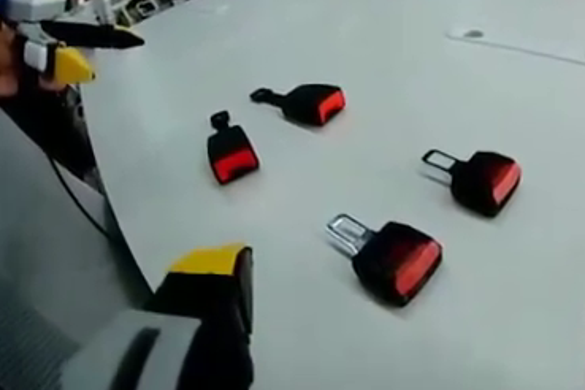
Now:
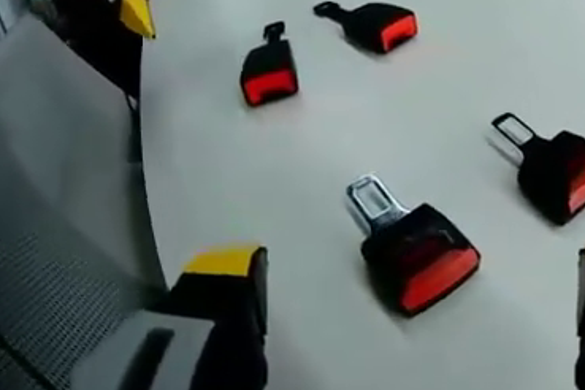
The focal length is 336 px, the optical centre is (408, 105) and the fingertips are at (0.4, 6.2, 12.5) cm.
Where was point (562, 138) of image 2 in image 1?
[477, 157]
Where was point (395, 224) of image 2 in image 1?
[373, 238]
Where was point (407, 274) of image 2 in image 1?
[393, 267]
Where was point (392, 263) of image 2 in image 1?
[378, 267]
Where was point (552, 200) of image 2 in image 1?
[480, 200]
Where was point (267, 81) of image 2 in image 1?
[233, 159]
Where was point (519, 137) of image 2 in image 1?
[445, 164]
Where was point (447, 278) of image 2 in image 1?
[422, 267]
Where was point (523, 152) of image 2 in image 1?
[451, 174]
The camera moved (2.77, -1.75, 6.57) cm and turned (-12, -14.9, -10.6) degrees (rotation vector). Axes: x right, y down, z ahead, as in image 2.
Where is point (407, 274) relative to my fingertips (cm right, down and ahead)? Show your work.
Match in image 1: (393, 267)
Lens distortion: large, but it has little effect on this depth
Corrected for the turn = (393, 267) rotated by (12, 14.9, 10.6) degrees = (457, 191)
Disparity in y = 191 - 274 = -83 px
Pixels from centre = 191 - 105 = 86 px
Depth = (focal length × move down - pixels from centre × move ahead) / disparity = (336 × (-1.75) - 86 × 6.57) / (-83) = (-588 - 565.02) / (-83) = -1153.02 / (-83) = 13.9 cm
Right of the camera ≈ 0.0 cm
Down from the camera ≈ 7.7 cm
From the fingertips = (right, down, depth) - fingertips = (0.0, 7.7, 13.9) - (0.4, 6.2, 12.5) = (-0.4, 1.5, 1.4) cm
Is that point where the fingertips would close? maybe
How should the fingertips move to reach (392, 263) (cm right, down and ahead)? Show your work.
Match in image 1: (378, 267)
Lens distortion: large, but it has little effect on this depth
Corrected for the turn = (378, 267) rotated by (12, 14.9, 10.6) degrees = (444, 188)
Disparity in y = 188 - 263 = -75 px
Pixels from centre = 188 - 105 = 83 px
Depth = (focal length × move down - pixels from centre × move ahead) / disparity = (336 × (-1.75) - 83 × 6.57) / (-75) = (-588 - 545.31) / (-75) = -1133.31 / (-75) = 15.1 cm
Right of the camera ≈ -0.8 cm
Down from the camera ≈ 7.8 cm
From the fingertips = (right, down, depth) - fingertips = (-0.8, 7.8, 15.1) - (0.4, 6.2, 12.5) = (-1.2, 1.6, 2.6) cm
Is that point where the fingertips would close? no
